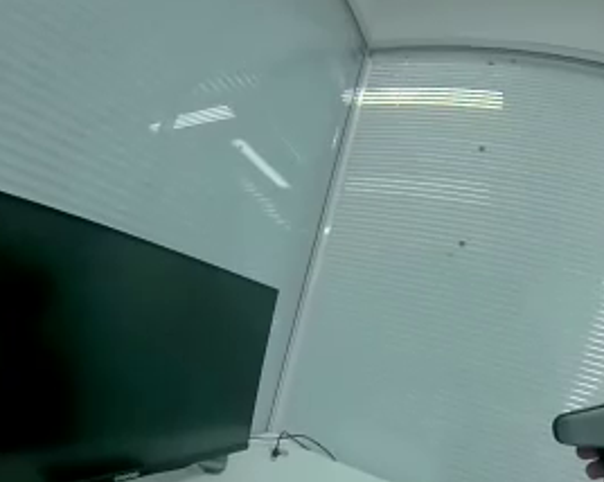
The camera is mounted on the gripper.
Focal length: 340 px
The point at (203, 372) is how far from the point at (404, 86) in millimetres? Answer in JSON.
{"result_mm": 1310}
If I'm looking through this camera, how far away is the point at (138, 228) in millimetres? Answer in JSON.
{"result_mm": 626}
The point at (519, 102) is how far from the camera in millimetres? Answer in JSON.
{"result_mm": 1135}
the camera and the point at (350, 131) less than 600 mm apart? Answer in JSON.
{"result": false}
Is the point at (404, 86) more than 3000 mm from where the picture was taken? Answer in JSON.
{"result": false}
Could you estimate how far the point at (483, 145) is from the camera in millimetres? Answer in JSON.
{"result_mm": 1137}
